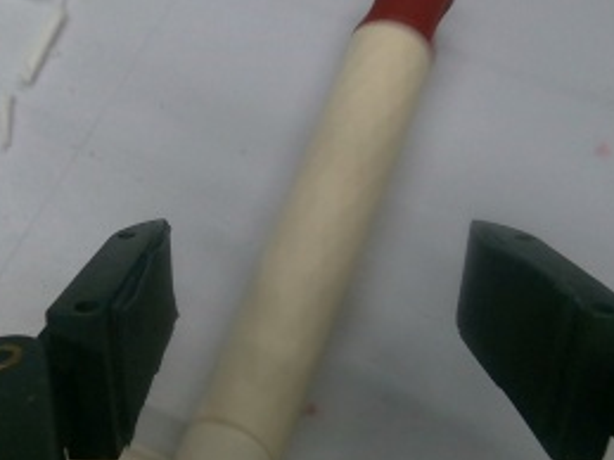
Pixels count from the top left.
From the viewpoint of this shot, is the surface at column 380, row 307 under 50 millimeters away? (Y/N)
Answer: N
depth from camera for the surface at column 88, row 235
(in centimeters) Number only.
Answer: 13.0
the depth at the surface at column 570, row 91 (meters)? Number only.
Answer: 0.154
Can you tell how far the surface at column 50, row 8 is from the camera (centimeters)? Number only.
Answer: 15.6
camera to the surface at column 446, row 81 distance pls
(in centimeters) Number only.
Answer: 15.3
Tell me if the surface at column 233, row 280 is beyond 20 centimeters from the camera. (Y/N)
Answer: N
